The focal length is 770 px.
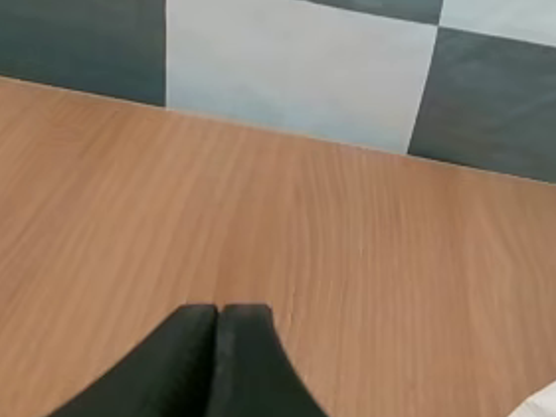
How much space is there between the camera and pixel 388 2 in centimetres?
40.9

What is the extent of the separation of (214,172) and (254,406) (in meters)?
0.32

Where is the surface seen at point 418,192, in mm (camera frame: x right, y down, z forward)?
(77, -9, 415)

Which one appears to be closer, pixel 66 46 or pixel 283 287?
pixel 283 287

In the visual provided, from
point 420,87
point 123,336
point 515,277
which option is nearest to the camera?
point 123,336

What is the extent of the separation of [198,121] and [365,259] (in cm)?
14.1

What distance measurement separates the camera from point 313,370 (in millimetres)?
301

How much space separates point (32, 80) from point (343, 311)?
0.26 m

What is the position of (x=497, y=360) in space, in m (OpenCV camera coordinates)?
(0.091, 0.063, 0.317)

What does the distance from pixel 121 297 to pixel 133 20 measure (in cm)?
18.9

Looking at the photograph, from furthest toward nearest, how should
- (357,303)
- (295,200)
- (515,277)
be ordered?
(295,200) → (515,277) → (357,303)

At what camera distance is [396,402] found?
293 mm

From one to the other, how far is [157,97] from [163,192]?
0.333 feet

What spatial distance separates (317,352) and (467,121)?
0.618ft

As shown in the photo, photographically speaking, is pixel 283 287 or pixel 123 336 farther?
pixel 283 287

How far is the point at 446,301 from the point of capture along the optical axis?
13.54 inches

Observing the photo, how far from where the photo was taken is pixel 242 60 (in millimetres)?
440

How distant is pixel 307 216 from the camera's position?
0.38 metres

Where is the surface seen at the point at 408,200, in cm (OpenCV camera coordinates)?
(7.0, -0.4, 40.8)

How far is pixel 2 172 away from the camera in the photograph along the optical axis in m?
0.38

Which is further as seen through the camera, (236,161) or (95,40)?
(95,40)

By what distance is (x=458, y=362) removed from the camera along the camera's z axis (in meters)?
0.31

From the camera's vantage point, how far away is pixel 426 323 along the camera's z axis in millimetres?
331
